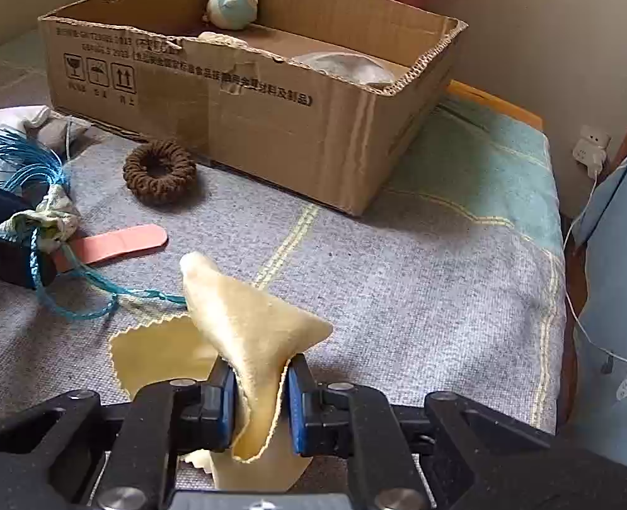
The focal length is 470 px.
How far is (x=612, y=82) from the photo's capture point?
3.124 feet

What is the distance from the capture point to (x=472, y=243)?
262 millimetres

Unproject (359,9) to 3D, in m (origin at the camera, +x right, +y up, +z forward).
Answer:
(0.050, 0.238, 0.413)

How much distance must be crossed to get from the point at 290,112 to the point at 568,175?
3.877ft

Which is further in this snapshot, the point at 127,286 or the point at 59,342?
the point at 127,286

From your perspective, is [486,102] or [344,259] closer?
[344,259]

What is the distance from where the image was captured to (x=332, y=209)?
0.27m

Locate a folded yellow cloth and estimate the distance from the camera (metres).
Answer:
(253, 321), 0.133 metres

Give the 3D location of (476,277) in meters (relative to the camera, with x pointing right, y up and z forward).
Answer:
(0.088, -0.012, 0.241)

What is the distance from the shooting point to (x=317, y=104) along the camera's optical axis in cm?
22.3

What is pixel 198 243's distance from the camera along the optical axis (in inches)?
9.34

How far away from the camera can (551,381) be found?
0.686ft

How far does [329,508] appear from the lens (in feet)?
0.19

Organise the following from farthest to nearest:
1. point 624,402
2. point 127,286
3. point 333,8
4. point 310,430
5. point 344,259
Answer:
point 624,402 > point 333,8 > point 344,259 > point 127,286 > point 310,430

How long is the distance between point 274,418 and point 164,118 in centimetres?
21.6

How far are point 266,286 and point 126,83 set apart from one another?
16.0cm

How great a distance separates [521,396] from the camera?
0.20 m

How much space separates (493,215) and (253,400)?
224 millimetres
